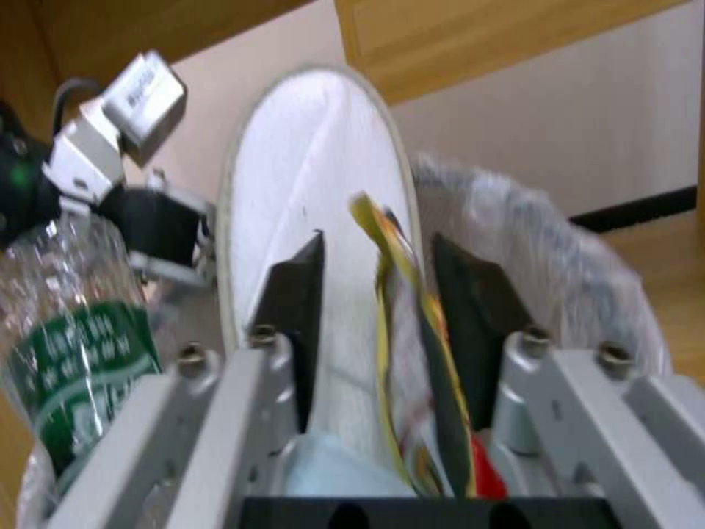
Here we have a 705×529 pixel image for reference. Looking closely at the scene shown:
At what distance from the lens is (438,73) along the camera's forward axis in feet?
1.125

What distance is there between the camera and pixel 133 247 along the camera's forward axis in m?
0.190

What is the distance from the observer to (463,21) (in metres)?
0.330

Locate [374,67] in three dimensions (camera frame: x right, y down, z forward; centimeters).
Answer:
(2.0, -14.3, 35.1)

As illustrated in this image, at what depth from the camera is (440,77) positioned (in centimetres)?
34.3

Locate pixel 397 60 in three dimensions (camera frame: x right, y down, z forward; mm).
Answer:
(42, -147, 347)

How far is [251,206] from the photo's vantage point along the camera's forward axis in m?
0.176

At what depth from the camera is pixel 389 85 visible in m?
0.351

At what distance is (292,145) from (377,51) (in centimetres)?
21.3

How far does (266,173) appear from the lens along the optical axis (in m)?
0.176

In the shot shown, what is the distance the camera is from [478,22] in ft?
1.078

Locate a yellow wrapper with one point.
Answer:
(397, 308)
